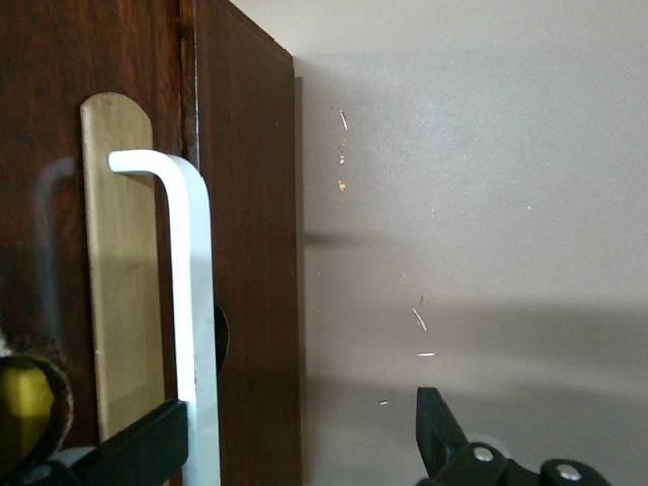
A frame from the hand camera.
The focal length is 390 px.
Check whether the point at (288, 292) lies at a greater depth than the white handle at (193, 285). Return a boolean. true
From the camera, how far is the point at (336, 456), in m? The depth is 0.289 meters.
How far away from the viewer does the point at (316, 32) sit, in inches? It's roughly 10.4 inches from the lens.
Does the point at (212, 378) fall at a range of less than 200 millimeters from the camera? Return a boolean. true
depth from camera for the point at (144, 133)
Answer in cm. Roughly 14.8 centimeters.
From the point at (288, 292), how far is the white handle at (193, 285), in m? Estimated: 0.137 meters.
